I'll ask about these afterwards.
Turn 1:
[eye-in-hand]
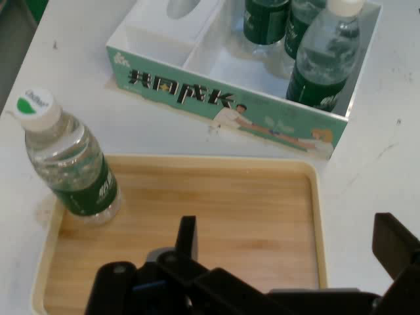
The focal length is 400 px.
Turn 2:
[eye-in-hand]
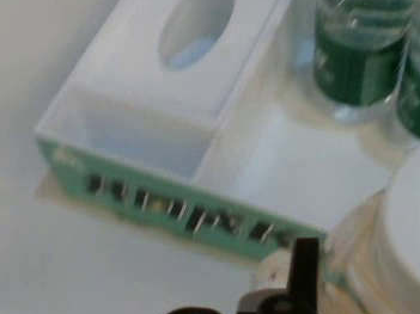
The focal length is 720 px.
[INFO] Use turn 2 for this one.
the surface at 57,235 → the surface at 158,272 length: 2.9 in
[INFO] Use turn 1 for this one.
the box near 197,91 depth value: 19.3 in
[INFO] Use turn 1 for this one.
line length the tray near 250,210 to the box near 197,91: 6.3 in
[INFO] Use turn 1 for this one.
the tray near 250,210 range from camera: 18.2 in
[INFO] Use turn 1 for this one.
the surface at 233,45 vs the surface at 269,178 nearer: The surface at 269,178
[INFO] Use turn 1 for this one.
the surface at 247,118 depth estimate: 19.4 in
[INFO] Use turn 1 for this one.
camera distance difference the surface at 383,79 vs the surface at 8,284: 4.9 in
